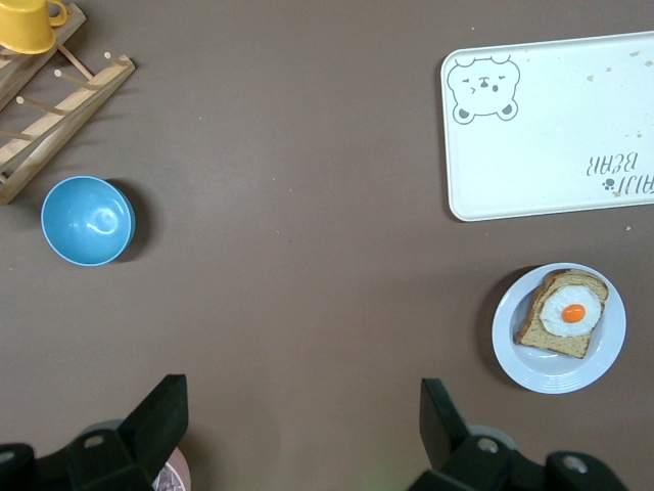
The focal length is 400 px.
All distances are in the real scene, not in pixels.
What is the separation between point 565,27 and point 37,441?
1.116 m

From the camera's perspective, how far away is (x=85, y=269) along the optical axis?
0.653 meters

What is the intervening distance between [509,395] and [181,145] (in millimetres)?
695

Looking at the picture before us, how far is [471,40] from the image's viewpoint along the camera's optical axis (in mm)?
617

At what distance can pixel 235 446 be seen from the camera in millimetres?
692

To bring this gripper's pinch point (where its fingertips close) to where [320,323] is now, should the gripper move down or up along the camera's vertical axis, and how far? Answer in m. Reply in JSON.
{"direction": "down", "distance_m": 0.062}

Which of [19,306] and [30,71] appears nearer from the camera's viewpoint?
[30,71]

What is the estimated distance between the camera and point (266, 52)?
0.617m

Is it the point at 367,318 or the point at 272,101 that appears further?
the point at 367,318

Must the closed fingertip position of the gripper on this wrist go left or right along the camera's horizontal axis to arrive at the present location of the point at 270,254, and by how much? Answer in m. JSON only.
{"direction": "left", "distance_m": 0.088}

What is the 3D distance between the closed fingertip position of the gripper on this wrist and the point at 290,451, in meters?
0.608

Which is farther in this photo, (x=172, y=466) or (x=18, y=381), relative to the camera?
(x=18, y=381)

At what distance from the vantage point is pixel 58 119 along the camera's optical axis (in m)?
0.589

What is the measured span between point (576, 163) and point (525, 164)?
3.32 inches

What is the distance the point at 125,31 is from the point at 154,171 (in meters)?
0.218

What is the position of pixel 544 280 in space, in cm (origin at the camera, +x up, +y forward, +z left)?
(-4.9, 62.9, -34.2)

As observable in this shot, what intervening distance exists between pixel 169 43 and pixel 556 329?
0.761 meters

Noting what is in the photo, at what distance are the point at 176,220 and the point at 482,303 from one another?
52.8cm

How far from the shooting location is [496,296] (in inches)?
26.23

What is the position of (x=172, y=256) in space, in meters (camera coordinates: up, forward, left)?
(-0.010, 0.652, 0.261)

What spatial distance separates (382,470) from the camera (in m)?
0.700

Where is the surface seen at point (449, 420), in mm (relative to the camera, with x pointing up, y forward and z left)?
(-52, 120, -36)

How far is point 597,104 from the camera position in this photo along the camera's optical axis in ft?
2.062

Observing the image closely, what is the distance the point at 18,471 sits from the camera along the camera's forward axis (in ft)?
0.318

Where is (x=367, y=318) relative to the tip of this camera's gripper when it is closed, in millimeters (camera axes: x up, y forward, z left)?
(-53, 503, -73)
